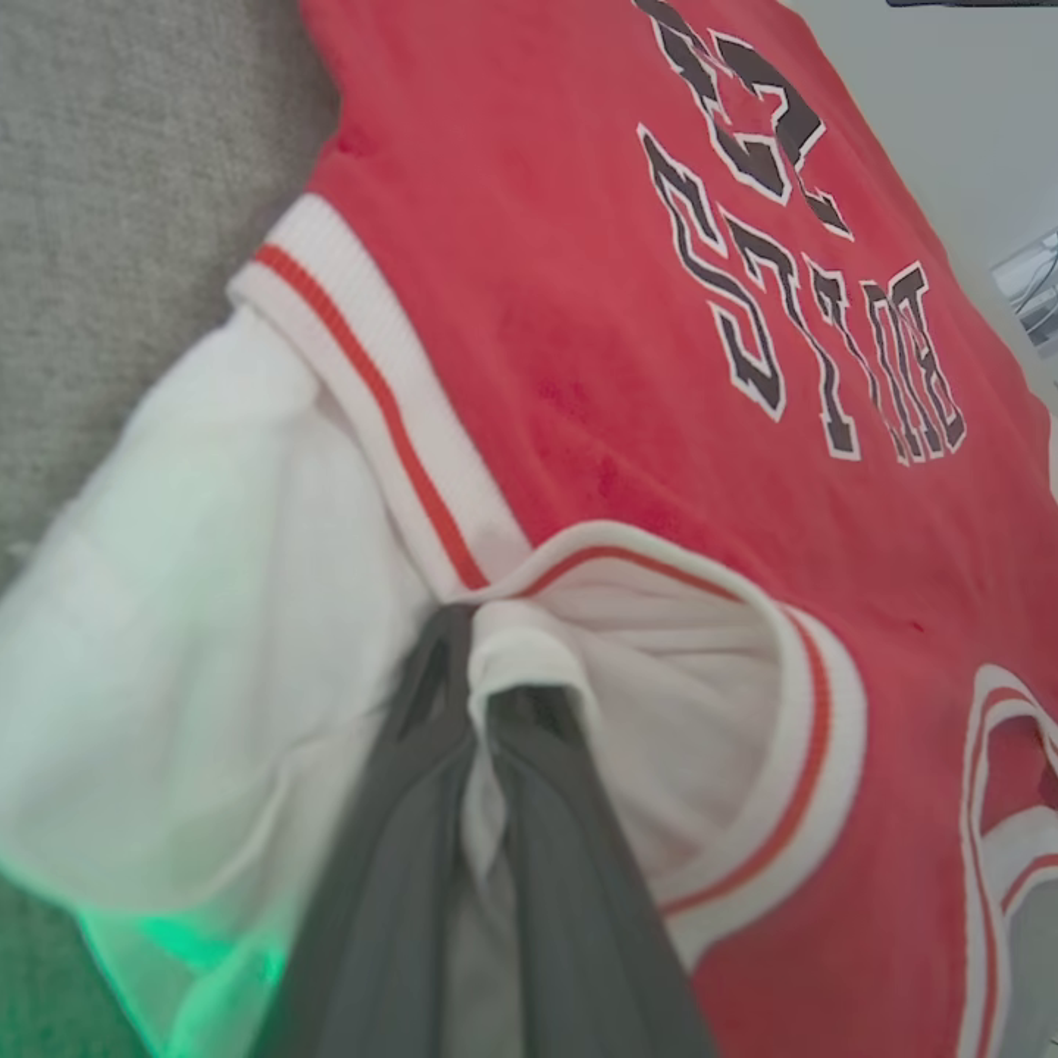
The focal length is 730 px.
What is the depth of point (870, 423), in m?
0.190
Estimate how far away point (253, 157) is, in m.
0.099
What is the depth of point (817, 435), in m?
0.165
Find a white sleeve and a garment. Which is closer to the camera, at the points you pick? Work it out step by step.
White sleeve: pixel (147, 722), depth ≈ 6.7 cm
Garment: pixel (604, 394), depth ≈ 11.4 cm
Depths: 6.7 < 11.4
Closer: white sleeve
